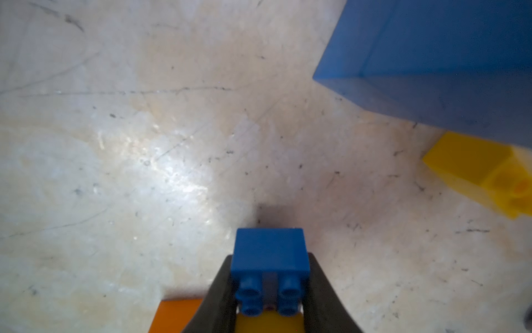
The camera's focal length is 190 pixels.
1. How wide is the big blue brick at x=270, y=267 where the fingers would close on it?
I'd put it at 1.2 in.
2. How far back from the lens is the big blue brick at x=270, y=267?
Its depth is about 3.0 in.
